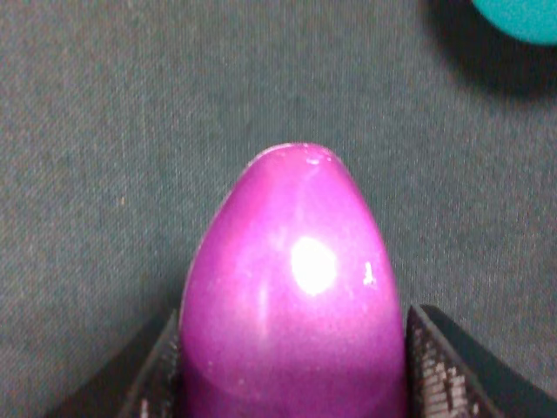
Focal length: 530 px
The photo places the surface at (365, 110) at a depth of two hundred forty-two millimetres.
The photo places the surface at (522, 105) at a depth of two hundred fifty-six millimetres.
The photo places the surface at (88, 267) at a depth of two hundred thirty millimetres.
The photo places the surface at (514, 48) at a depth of two hundred fifty-one millimetres.
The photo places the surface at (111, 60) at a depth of two hundred nineteen millimetres.
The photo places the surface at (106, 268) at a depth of two hundred thirty-two millimetres.
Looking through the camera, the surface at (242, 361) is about ninety-six millimetres away.
